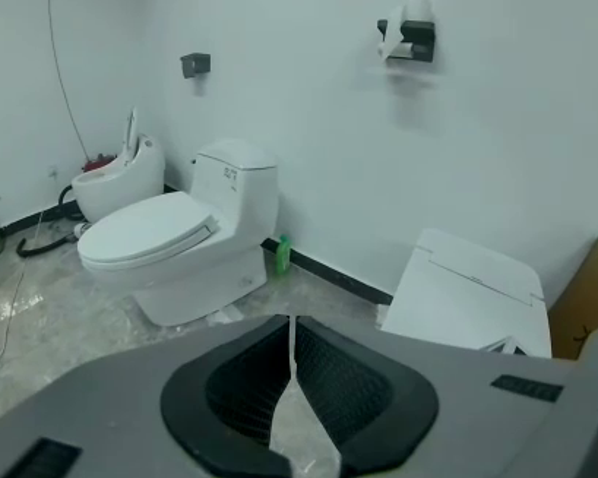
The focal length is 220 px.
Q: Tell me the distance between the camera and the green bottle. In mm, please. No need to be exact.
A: 1154 millimetres
